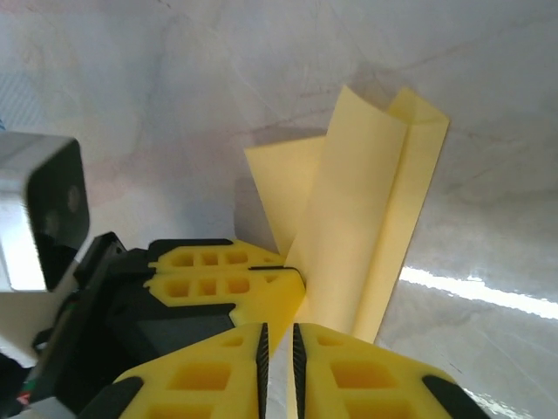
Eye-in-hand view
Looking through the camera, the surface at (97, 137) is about 0.273 m away.
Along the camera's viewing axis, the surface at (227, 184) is 0.173 m out.
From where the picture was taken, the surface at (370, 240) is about 0.123 m away.
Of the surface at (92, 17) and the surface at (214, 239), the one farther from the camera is the surface at (92, 17).
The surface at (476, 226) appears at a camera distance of 0.097 m.
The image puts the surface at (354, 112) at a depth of 0.110 m.
